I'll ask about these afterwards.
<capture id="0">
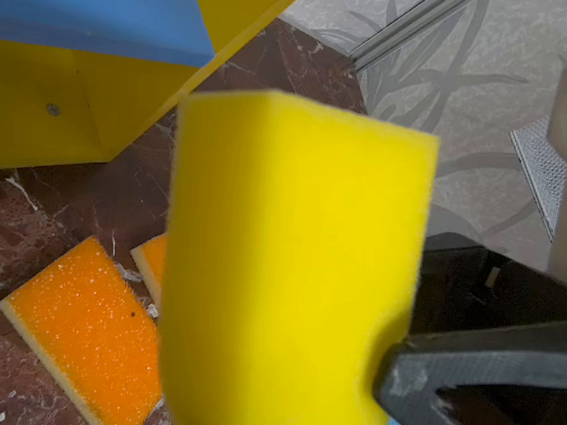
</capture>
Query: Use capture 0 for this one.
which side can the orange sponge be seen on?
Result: left
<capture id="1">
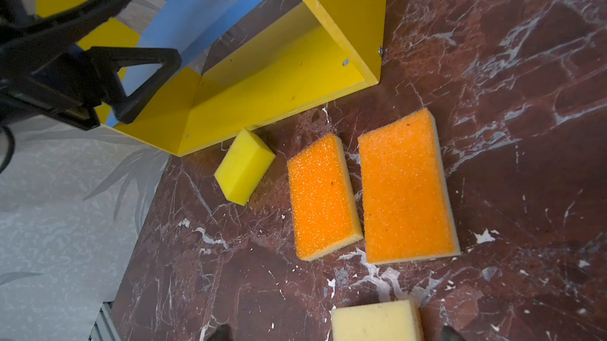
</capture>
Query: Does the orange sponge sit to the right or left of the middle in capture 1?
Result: right
